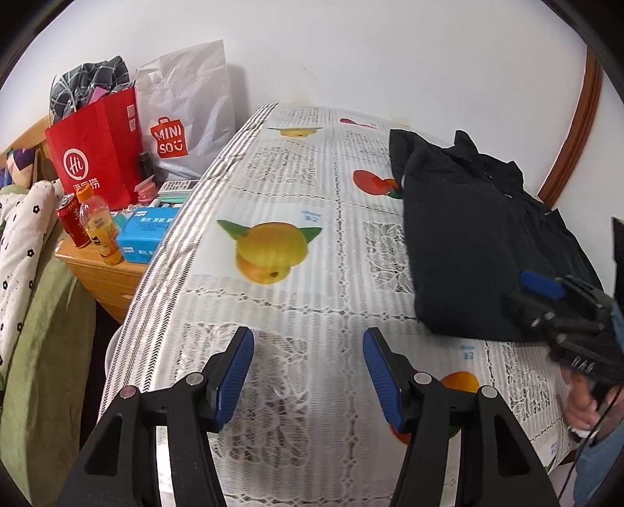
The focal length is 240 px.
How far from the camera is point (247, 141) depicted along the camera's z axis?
298mm

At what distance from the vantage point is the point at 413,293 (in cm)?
17.6

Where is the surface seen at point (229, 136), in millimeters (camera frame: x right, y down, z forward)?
(-181, -305, 465)

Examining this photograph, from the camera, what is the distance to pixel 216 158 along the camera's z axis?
26.8 cm

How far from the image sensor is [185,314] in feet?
0.448

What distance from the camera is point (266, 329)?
140mm

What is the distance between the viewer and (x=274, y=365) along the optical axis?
12.6 centimetres

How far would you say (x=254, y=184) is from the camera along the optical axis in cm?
23.1

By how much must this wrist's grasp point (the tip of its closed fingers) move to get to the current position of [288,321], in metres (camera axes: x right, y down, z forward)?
(-0.013, -0.004, 0.015)

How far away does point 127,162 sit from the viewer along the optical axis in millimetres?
372

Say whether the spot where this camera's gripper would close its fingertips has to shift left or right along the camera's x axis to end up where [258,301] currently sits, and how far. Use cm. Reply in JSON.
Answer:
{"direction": "left", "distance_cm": 3.2}

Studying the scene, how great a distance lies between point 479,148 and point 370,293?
0.651 m

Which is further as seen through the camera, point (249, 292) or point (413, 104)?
point (413, 104)

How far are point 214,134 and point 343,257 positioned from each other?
0.440m

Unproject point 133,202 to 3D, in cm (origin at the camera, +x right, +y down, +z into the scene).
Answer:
(-39.9, -15.5, 42.6)

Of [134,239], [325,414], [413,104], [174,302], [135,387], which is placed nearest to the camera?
[135,387]

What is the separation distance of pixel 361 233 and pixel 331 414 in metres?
0.151

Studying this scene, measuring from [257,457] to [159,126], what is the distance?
1.875 feet

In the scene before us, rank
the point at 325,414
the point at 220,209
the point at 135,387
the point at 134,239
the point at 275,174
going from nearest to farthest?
the point at 135,387
the point at 325,414
the point at 220,209
the point at 275,174
the point at 134,239

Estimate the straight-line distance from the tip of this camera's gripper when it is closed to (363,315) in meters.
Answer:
0.045

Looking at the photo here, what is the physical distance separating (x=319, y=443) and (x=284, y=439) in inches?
0.72

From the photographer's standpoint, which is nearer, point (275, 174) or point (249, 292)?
point (249, 292)

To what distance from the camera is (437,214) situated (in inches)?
7.94

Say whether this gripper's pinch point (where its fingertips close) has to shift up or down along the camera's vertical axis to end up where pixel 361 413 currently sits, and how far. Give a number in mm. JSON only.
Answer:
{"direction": "down", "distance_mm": 45}

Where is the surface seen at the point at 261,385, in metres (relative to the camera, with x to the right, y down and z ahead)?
(-0.026, 0.062, 0.118)

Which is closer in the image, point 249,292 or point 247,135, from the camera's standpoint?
point 249,292

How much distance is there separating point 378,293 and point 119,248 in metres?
0.416
